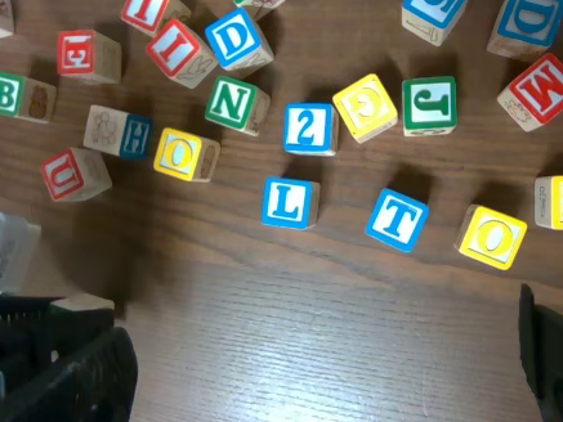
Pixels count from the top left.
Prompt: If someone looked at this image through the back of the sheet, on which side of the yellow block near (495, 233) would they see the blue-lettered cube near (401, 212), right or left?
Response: right

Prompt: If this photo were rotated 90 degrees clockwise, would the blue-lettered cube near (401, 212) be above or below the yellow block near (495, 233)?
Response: above

